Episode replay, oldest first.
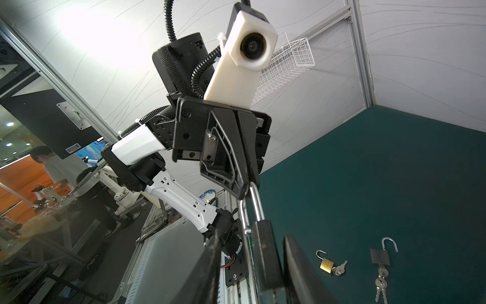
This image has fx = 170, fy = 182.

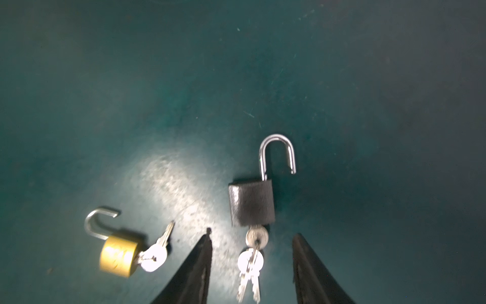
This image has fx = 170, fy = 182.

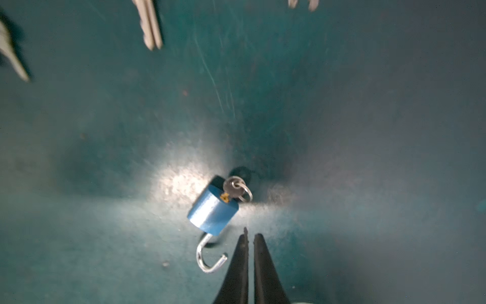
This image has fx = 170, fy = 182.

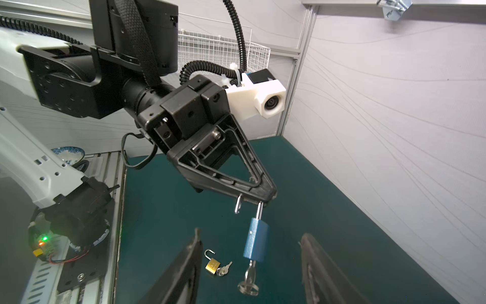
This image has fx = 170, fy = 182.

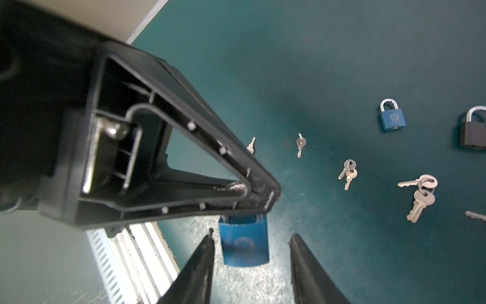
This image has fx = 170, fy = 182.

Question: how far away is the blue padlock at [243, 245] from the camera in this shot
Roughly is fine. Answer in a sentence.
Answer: That's 8 centimeters.

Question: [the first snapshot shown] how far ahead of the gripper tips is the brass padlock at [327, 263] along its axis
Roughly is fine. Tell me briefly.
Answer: 18 centimeters more.

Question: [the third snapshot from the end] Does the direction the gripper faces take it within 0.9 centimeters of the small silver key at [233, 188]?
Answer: No.

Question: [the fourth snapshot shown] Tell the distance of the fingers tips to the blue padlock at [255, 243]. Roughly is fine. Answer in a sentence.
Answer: That's about 3 centimeters.

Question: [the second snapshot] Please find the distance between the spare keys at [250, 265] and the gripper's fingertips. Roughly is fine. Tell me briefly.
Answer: Looks like 5 centimeters.

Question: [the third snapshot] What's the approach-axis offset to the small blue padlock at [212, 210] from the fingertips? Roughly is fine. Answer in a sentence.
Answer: It's 2 centimeters.

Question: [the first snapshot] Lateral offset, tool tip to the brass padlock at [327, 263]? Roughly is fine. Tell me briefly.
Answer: Estimate: 18 centimeters right.

